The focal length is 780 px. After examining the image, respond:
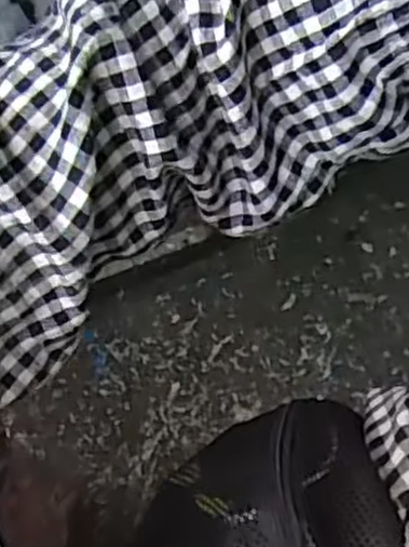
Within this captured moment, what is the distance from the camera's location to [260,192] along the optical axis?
0.317 m

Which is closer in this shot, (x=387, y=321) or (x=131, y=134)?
(x=131, y=134)

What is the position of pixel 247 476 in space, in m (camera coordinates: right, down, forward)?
(0.022, 0.107, 0.412)

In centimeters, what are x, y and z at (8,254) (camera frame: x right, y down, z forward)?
(-7.1, -0.7, 27.9)

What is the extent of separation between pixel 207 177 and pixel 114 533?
80.9cm

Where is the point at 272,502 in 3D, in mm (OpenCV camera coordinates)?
(34, 115, 392)

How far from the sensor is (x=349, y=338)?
1.243 meters

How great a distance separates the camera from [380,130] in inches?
11.83

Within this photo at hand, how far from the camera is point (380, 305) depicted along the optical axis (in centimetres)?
128.3

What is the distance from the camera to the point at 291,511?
15.16 inches

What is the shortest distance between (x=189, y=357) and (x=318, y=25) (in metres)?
0.924

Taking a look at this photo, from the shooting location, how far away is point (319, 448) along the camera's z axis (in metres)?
0.423

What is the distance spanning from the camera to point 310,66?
0.283 metres

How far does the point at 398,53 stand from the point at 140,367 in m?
0.910

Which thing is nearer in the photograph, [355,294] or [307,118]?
[307,118]

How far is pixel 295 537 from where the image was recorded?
380 millimetres

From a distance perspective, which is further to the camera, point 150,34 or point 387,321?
point 387,321

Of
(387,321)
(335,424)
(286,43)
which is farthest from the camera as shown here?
(387,321)

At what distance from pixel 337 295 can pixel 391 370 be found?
0.461 feet

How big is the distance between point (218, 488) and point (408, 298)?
937 mm

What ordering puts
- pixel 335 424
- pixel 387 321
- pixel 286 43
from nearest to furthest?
pixel 286 43 < pixel 335 424 < pixel 387 321

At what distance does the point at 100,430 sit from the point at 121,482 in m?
0.083

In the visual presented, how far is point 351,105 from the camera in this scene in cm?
28.9
